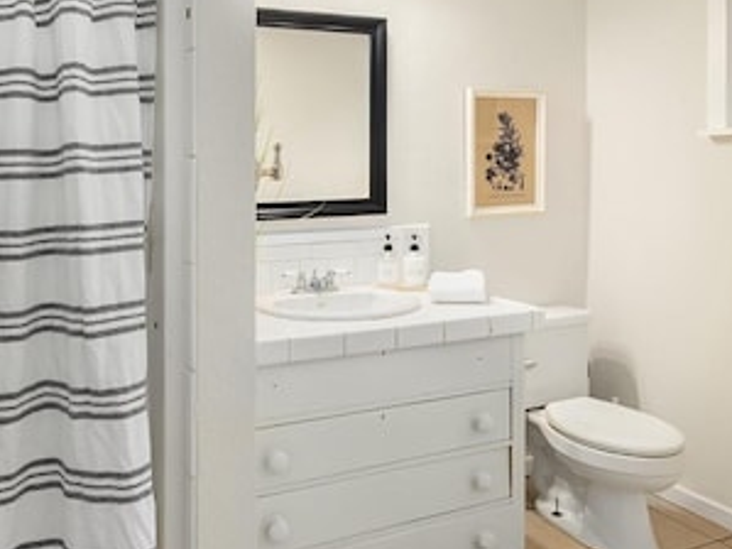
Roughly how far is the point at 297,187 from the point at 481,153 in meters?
0.92

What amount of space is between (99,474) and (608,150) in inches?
108

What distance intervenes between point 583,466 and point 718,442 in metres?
0.72

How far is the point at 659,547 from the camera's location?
2854 mm

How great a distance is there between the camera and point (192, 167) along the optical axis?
127 cm

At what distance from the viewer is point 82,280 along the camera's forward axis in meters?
1.18

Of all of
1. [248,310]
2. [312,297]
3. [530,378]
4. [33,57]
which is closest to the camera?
[33,57]

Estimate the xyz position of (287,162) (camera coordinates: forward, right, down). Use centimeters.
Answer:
(242, -31, -43)

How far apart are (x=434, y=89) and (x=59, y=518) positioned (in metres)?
2.15

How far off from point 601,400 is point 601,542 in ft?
2.03

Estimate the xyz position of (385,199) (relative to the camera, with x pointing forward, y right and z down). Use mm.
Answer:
(2689, 60, -315)

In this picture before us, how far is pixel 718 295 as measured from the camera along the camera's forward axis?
2907 mm

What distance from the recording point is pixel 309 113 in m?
2.44

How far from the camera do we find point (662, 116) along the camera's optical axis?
2987mm

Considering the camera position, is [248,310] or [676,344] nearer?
[248,310]

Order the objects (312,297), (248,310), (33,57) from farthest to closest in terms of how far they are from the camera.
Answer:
(312,297), (248,310), (33,57)

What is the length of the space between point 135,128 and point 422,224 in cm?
173

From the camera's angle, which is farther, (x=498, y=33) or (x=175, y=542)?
(x=498, y=33)

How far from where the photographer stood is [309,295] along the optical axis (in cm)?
239

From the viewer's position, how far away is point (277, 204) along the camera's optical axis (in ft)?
7.95

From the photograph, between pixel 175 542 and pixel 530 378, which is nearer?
pixel 175 542

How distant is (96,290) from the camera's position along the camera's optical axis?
1.18 metres

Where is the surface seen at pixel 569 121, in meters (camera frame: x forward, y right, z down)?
(3.24, 0.92, -0.74)
